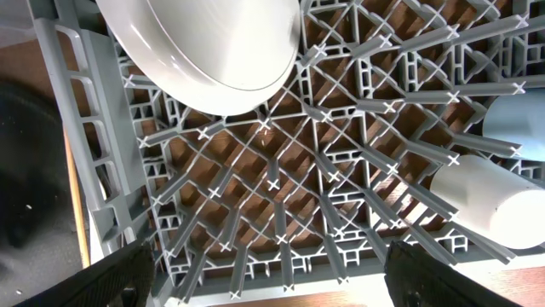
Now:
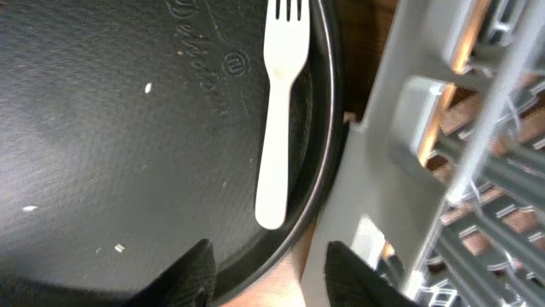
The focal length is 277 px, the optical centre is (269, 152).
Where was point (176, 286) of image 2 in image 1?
on the gripper
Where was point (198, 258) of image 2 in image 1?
on the gripper
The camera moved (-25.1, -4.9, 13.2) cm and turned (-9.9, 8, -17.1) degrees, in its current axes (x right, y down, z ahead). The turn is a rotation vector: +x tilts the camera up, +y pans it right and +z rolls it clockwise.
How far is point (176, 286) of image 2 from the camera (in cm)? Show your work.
In image 1: it moves with the camera, so can't triangulate
Depth ≈ 6.1 cm
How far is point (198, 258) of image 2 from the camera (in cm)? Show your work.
In image 1: it moves with the camera, so can't triangulate
Depth ≈ 7.5 cm
